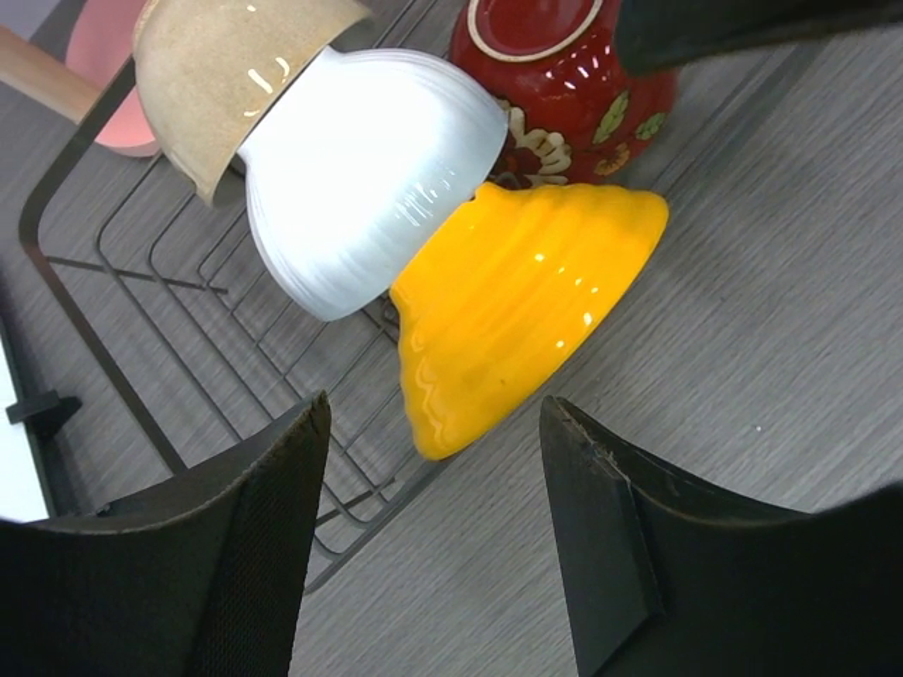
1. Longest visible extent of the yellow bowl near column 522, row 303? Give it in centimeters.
9.8 cm.
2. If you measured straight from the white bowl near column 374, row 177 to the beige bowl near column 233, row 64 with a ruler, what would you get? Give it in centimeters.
7.5 cm.
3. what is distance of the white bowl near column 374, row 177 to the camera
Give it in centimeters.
18.2 cm.
